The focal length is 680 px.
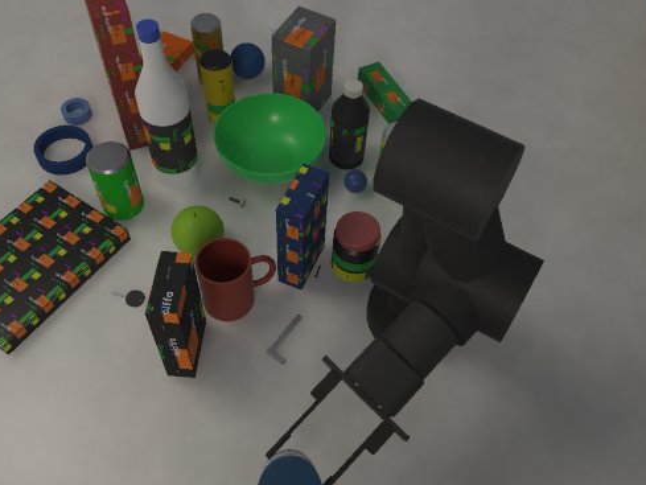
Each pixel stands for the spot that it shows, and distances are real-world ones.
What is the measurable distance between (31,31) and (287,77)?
1.874 feet

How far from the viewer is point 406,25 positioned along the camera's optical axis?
1424 millimetres

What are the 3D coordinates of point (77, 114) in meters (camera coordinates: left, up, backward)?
(0.437, 0.228, -1.214)

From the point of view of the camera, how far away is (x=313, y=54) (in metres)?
1.127

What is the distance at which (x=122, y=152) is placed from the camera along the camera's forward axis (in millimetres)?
1030

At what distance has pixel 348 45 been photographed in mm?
1380

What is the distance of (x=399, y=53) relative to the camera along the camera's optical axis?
137.3 centimetres

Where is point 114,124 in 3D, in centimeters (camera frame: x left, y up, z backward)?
(37.6, 21.2, -122.9)

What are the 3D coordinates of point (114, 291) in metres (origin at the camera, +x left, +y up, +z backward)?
(0.316, -0.074, -1.028)

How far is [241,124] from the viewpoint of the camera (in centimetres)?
120.0

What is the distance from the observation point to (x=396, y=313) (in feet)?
3.162

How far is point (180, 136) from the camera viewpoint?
3.465 ft

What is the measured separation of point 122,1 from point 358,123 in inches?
15.67

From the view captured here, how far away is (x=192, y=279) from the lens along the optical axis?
877 millimetres

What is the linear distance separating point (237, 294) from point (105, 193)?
27.8 centimetres

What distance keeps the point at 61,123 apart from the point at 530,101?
0.877m
